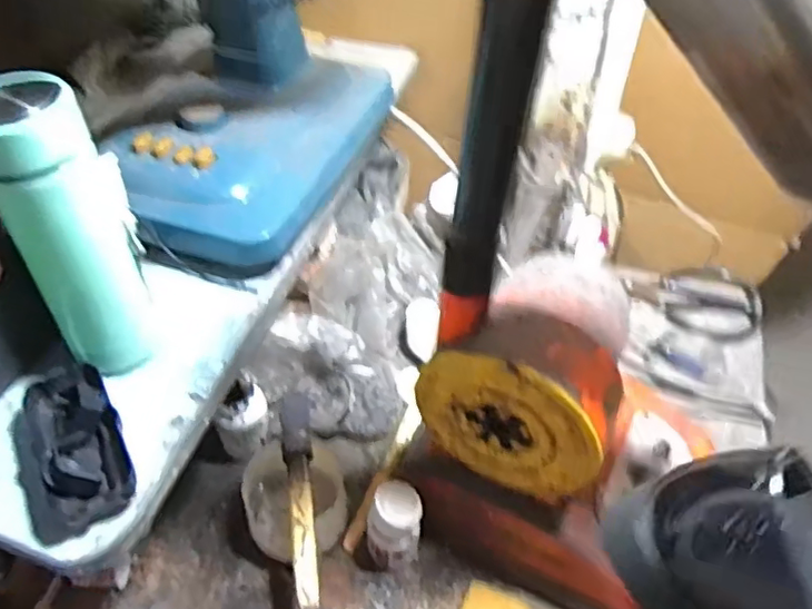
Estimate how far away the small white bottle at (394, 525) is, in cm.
53.2
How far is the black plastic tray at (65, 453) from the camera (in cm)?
40.1
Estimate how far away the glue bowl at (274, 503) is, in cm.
55.2
